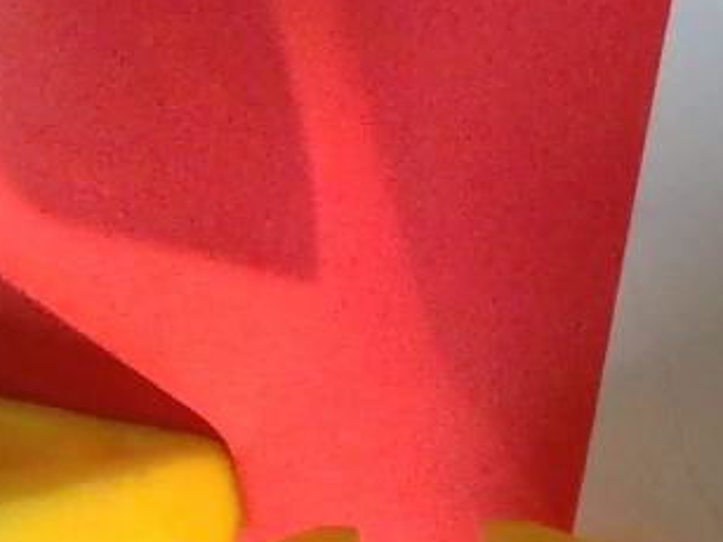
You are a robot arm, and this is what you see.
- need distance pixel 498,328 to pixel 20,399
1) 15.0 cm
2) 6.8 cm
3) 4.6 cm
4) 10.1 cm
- 2)
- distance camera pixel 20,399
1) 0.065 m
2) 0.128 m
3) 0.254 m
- 2)
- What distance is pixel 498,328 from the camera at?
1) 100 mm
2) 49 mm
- 1)
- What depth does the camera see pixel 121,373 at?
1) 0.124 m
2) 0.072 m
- 1)
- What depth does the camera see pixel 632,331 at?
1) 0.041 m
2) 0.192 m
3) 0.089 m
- 3)
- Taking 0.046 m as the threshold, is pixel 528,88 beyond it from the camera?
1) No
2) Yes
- 2)
